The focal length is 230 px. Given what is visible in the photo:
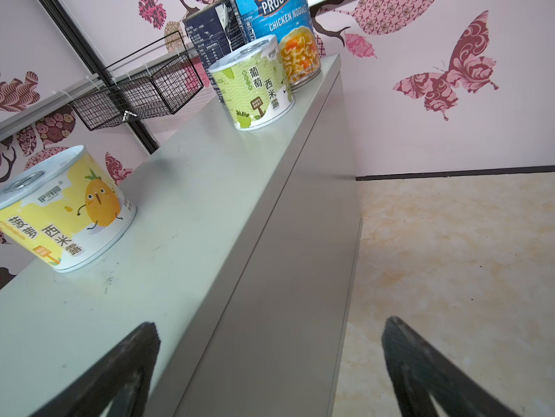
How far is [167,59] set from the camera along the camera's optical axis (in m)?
0.618

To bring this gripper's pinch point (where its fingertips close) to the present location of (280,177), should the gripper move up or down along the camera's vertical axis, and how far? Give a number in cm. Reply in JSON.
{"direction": "up", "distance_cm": 7.0}

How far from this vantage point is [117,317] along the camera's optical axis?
0.129 meters

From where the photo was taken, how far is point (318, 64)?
28.9 centimetres

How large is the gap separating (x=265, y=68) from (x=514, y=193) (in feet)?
1.858

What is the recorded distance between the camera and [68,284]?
166mm

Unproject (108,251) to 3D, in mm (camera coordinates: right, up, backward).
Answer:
(-133, -31, -179)

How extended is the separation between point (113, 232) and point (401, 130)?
0.629 meters

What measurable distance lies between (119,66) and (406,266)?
0.933 meters

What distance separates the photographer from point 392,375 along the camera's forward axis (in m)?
0.094

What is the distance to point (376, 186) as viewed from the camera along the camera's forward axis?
0.622 metres

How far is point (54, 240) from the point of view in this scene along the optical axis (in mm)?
160

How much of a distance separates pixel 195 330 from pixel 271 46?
0.729 feet

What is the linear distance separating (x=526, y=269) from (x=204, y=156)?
20.38 inches

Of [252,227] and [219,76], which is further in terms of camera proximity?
[219,76]

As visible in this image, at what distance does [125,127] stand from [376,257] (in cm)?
89.4

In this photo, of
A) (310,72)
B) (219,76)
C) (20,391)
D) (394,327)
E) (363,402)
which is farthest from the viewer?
(363,402)

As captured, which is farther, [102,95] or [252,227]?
[102,95]

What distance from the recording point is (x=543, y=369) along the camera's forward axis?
0.318 meters

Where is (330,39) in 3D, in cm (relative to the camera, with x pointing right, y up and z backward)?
(11.5, 34.9, -50.4)

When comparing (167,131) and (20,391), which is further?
(167,131)

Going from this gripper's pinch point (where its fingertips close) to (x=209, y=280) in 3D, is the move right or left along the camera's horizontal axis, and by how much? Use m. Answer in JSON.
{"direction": "left", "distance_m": 0.032}

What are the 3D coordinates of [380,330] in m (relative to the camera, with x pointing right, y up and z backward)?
(0.168, -0.188, -0.401)

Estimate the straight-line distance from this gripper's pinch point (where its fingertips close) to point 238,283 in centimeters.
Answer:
5.1

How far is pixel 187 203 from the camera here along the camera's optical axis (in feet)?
0.618

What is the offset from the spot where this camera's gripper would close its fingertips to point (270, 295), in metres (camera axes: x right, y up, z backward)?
(-0.001, -0.015, -0.082)

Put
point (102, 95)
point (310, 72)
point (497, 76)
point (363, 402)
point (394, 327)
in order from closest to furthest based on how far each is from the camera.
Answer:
point (394, 327) < point (310, 72) < point (363, 402) < point (497, 76) < point (102, 95)
